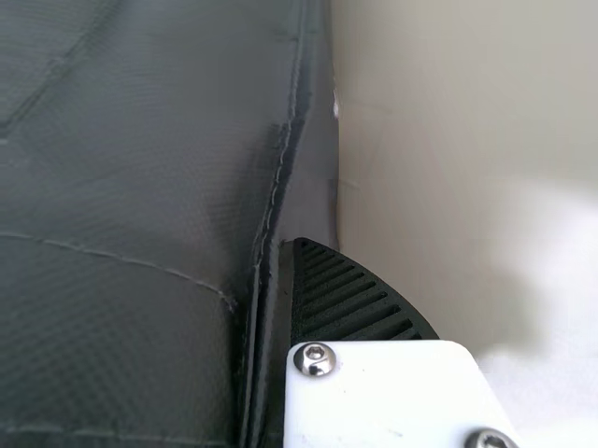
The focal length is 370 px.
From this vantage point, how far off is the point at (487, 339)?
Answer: 163 mm
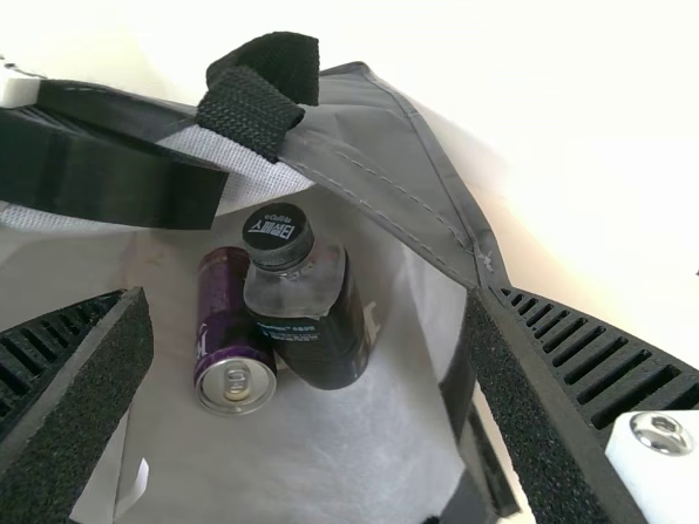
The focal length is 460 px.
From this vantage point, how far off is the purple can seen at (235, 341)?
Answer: 323 mm
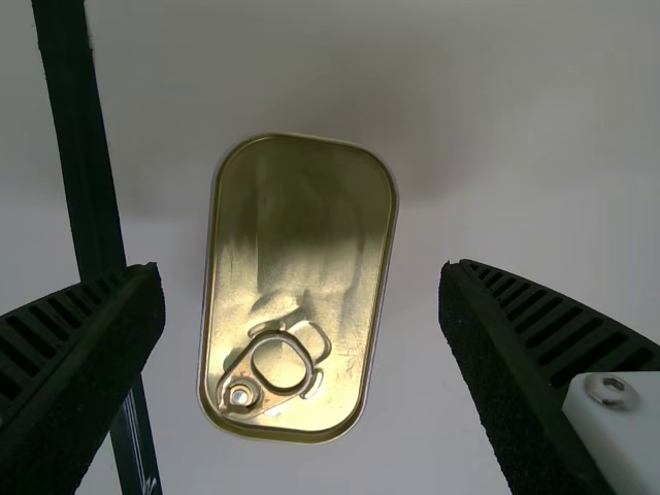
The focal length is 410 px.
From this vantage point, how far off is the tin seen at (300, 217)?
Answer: 124 mm
